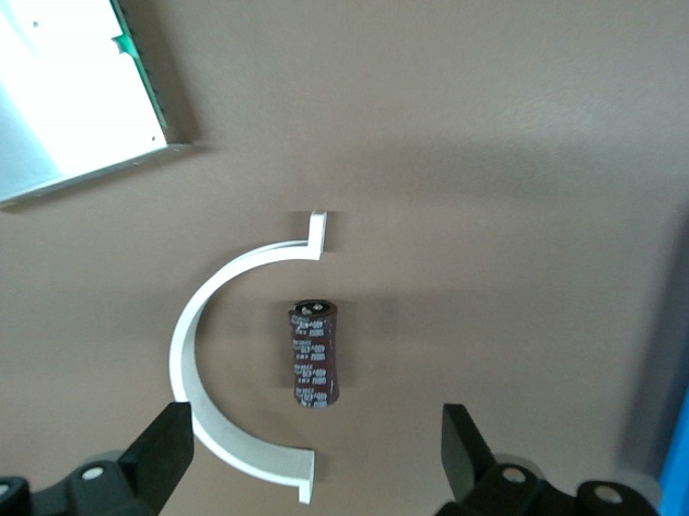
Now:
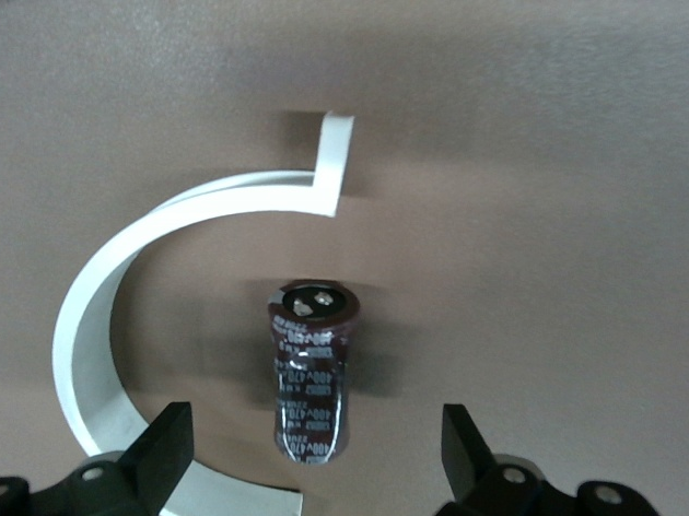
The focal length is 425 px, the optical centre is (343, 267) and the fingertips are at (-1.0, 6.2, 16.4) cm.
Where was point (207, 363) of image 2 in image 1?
[252, 353]
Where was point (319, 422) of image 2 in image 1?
[320, 378]
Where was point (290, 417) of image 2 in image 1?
[303, 376]
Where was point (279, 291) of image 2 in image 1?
[293, 305]
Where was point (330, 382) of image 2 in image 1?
[324, 351]
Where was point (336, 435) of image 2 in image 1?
[332, 386]
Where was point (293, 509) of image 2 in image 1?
[308, 458]
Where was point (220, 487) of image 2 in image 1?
[259, 447]
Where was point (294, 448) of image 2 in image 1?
[306, 397]
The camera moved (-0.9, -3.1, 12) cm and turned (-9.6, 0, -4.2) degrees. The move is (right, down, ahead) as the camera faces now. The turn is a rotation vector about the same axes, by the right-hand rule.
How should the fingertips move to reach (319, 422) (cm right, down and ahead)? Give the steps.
In image 1: (320, 378)
Lens distortion: small
With the camera's turn undone = (320, 378) rotated by (9.6, 0, 4.2) degrees = (315, 303)
Parallax in y = 303 − 422 = -119 px
Pixels from centre = 303 − 267 = 36 px
Depth = (focal length × move down − pixels from centre × move ahead) / parallax = (425 × (-3.1) − 36 × 12) / (-119) = (-1317.5 − 432) / (-119) = -1749.5 / (-119) = 14.7 cm
Right of the camera = (x − centre x) × depth / focal length = (319 − 343) × 14.7 / 425 = -0.8 cm
Down from the camera = (y − centre y) × depth / focal length = (422 − 267) × 14.7 / 425 = 5.4 cm
Offset = (right, down, depth) − fingertips = (-0.8, 5.4, 14.7) − (-1.0, 6.2, 16.4) = (0.2, -0.8, -1.7) cm
Between the fingers? yes
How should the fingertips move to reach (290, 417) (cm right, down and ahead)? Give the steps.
In image 1: (303, 376)
Lens distortion: small
With the camera's turn undone = (303, 376) rotated by (9.6, 0, 4.2) degrees = (299, 300)
Parallax in y = 300 − 417 = -117 px
Pixels from centre = 300 − 267 = 33 px
Depth = (focal length × move down − pixels from centre × move ahead) / parallax = (425 × (-3.1) − 33 × 12) / (-117) = (-1317.5 − 396) / (-117) = -1713.5 / (-117) = 14.6 cm
Right of the camera = (x − centre x) × depth / focal length = (290 − 343) × 14.6 / 425 = -1.8 cm
Down from the camera = (y − centre y) × depth / focal length = (417 − 267) × 14.6 / 425 = 5.2 cm
Offset = (right, down, depth) − fingertips = (-1.8, 5.2, 14.6) − (-1.0, 6.2, 16.4) = (-0.8, -1.0, -1.8) cm
Between the fingers? maybe
